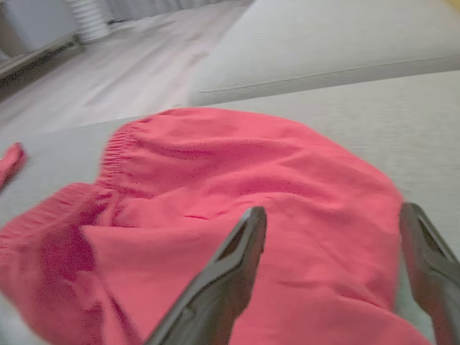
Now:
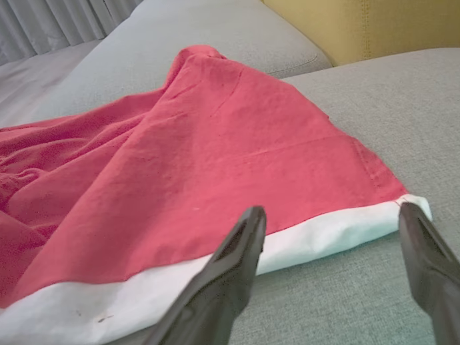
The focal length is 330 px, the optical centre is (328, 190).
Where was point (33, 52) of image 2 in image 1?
[179, 6]
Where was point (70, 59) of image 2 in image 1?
[210, 16]
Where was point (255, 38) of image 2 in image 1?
[412, 18]
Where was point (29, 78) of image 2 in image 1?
[175, 30]
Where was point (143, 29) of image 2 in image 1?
out of view
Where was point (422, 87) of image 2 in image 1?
out of view
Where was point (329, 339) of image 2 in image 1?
out of view
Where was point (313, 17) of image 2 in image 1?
out of view
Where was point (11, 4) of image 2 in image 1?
out of view
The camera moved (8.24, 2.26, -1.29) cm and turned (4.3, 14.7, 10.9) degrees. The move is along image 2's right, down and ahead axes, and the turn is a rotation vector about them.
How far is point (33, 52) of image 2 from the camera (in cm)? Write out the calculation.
Match in image 1: (179, 6)
Lens distortion: too large to triangulate
Estimated depth: about 289.9 cm
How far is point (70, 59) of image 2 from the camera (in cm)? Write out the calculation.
Match in image 1: (210, 16)
Lens distortion: too large to triangulate
Estimated depth: about 251.5 cm
